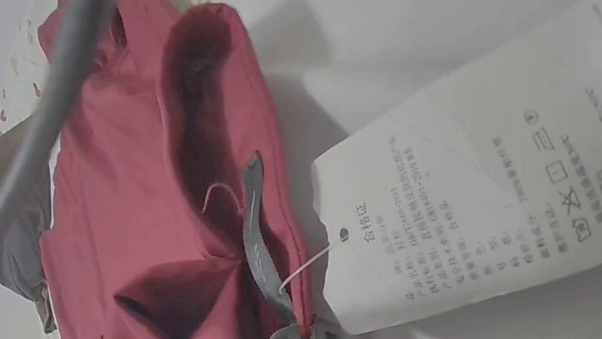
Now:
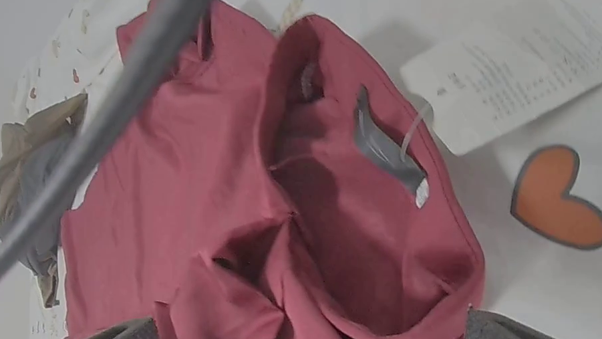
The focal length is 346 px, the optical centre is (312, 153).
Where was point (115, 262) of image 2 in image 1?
[83, 283]
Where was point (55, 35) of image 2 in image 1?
[12, 52]
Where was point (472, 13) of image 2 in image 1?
out of view
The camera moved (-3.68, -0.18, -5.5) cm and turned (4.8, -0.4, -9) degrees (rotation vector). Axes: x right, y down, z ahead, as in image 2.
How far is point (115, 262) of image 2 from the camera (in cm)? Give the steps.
Same point in image 1: (83, 283)
Lens distortion: too large to triangulate
Depth ≈ 38.2 cm
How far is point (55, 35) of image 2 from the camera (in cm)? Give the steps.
Same point in image 1: (12, 52)
Lens distortion: too large to triangulate
Depth ≈ 93.6 cm
